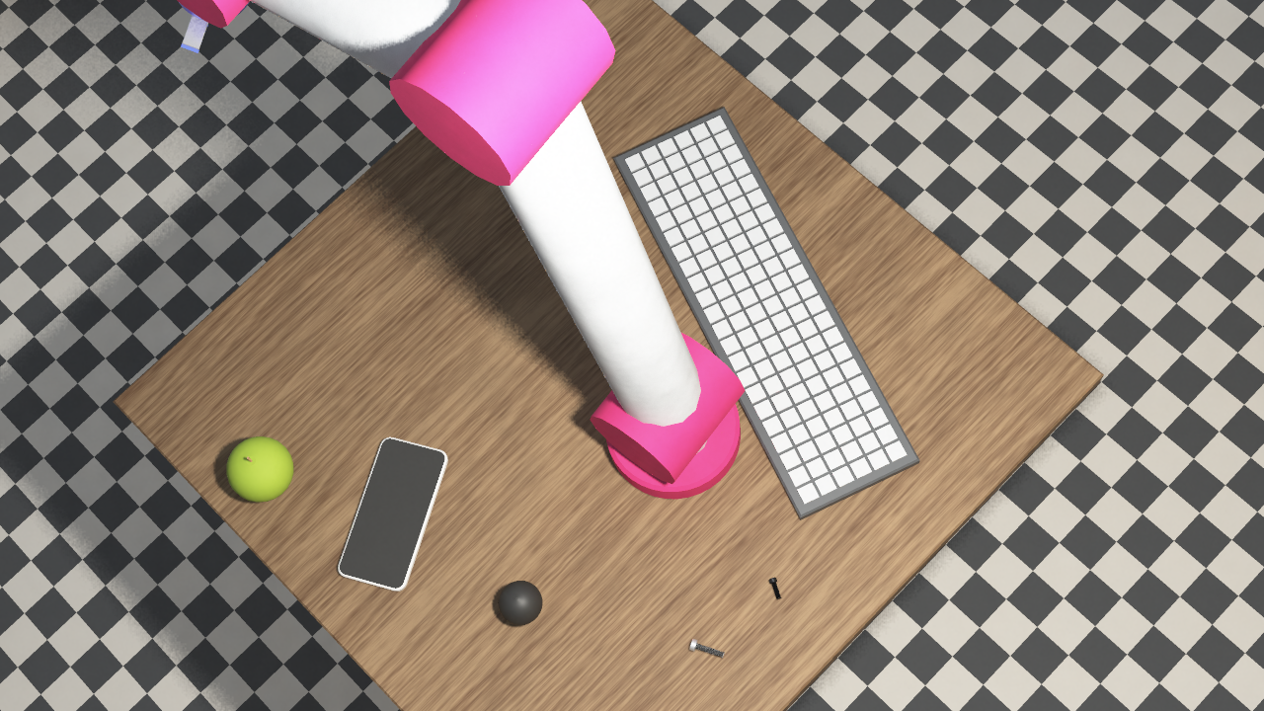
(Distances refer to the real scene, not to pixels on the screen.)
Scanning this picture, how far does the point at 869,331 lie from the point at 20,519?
1.44m

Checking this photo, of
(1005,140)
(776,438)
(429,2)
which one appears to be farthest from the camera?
(1005,140)

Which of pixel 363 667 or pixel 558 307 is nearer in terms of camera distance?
pixel 363 667

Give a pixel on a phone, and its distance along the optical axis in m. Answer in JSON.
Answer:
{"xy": [393, 513], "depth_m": 1.681}

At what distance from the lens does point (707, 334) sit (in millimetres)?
1708

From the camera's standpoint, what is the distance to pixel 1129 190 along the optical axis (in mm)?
2542

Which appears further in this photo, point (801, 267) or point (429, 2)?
point (801, 267)

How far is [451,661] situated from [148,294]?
3.985 feet

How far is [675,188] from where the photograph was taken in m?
1.76

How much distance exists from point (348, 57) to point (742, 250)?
1.22 meters

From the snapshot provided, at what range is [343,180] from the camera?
2.67m

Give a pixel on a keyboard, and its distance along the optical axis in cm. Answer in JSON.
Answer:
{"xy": [765, 314], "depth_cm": 170.6}

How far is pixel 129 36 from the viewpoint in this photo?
279.1cm

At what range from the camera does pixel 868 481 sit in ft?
5.39

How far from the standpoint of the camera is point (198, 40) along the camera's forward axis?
139.9 cm

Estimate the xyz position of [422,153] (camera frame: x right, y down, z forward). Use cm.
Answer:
(-22.6, -21.7, 182.1)

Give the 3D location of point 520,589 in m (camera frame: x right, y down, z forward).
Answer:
(-0.106, 0.222, 1.611)

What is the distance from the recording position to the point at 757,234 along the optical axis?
5.697 ft

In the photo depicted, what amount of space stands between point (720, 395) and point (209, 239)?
1334 mm
